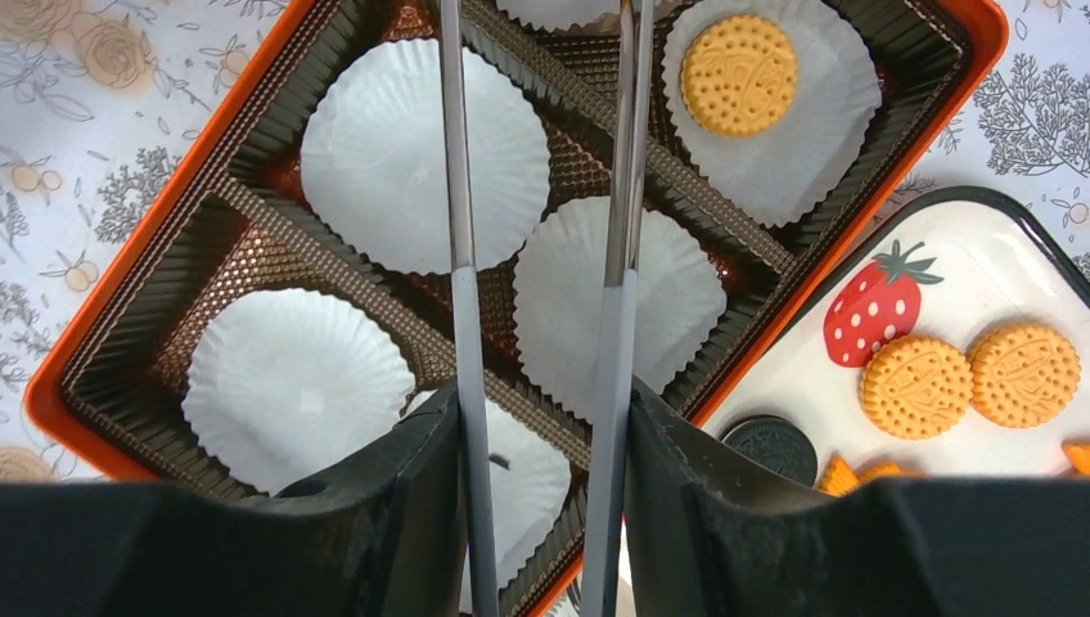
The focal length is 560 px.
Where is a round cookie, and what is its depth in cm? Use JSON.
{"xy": [918, 373], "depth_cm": 24.7}
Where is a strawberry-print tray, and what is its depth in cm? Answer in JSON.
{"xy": [959, 270], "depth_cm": 25.2}
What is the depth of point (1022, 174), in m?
0.251
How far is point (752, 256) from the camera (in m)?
0.211
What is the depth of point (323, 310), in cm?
23.9
